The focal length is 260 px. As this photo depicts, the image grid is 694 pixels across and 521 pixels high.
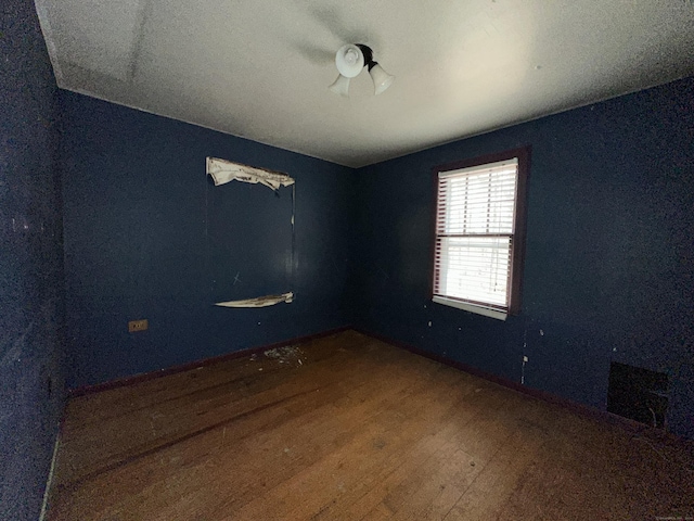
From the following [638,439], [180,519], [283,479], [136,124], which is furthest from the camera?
[136,124]

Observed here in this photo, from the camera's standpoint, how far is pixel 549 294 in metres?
2.31

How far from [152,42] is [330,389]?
285 cm

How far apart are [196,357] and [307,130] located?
2.72 meters

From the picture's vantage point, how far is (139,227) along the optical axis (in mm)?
2416

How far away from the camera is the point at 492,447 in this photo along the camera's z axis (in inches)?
68.8

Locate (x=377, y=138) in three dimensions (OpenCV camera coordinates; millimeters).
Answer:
(356, -1403, 2967)

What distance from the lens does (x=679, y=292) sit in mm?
1777

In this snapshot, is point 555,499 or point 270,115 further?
point 270,115

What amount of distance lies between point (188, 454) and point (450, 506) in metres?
1.57

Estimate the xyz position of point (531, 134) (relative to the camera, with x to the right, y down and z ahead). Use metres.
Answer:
(1.72, -1.17, 2.39)

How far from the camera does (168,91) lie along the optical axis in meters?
2.08

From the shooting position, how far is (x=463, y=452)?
5.60ft

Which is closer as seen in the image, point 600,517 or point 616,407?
point 600,517

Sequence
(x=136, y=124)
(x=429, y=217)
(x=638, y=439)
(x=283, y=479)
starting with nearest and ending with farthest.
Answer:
(x=283, y=479) → (x=638, y=439) → (x=136, y=124) → (x=429, y=217)

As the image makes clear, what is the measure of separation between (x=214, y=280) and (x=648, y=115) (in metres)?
4.01

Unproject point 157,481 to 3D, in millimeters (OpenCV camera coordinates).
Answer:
(-1051, 1226, 1433)

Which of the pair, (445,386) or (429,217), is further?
(429,217)

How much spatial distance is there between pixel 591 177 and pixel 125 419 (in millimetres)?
4092

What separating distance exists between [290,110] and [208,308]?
221 centimetres

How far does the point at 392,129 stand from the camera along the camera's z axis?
8.95ft

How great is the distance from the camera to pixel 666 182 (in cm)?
181

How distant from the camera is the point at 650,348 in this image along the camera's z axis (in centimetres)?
188
